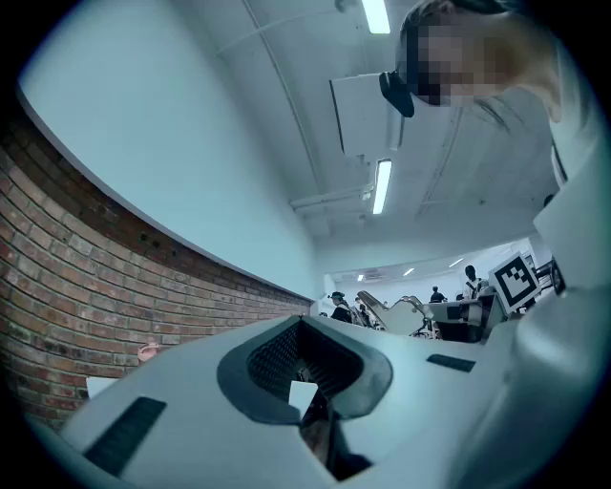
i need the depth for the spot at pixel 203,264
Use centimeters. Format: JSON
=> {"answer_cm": 86}
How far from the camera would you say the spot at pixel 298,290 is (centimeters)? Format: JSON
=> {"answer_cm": 223}
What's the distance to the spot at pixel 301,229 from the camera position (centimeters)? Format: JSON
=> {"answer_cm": 282}
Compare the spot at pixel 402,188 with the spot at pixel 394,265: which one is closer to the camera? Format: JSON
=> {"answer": "spot at pixel 402,188"}
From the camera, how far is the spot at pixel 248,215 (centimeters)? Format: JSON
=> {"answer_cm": 122}
